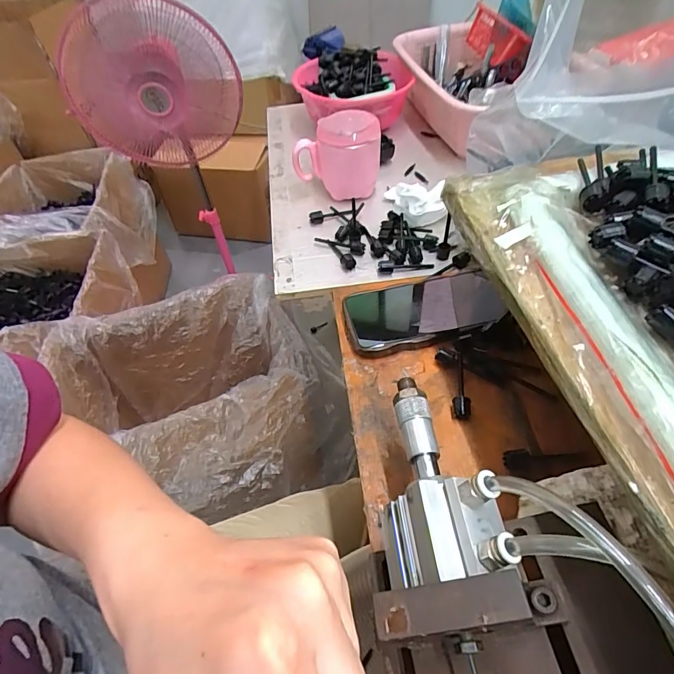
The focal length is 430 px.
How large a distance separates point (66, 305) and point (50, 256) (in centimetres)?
13.1

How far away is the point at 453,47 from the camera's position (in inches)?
28.62

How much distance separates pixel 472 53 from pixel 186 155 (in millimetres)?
631

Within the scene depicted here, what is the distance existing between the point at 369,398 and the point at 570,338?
0.616 ft

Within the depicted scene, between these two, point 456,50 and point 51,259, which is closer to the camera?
point 456,50

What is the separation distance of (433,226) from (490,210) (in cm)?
21.4

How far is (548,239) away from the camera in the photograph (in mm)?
285

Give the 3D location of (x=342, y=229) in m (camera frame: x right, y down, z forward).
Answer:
(0.006, -0.131, 0.530)

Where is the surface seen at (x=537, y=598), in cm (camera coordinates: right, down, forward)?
(10.4, 13.6, 22.5)

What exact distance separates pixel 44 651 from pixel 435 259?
1.499ft

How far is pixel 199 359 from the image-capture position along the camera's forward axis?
91.0 centimetres

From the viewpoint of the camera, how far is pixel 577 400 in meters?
0.22

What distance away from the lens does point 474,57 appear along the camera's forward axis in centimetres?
75.9

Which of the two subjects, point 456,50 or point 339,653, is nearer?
point 339,653

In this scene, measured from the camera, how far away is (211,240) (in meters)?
1.65

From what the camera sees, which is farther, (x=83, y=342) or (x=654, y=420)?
(x=83, y=342)

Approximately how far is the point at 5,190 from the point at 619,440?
1.66 meters

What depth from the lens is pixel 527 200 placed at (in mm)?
307

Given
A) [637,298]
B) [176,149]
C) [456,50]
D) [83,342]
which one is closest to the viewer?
[637,298]

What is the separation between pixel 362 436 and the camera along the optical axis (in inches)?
14.38

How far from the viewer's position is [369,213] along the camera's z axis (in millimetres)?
561

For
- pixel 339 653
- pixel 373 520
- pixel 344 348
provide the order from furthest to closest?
pixel 344 348 > pixel 373 520 > pixel 339 653

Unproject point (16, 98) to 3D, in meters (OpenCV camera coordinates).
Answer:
(-1.075, -0.800, 1.448)
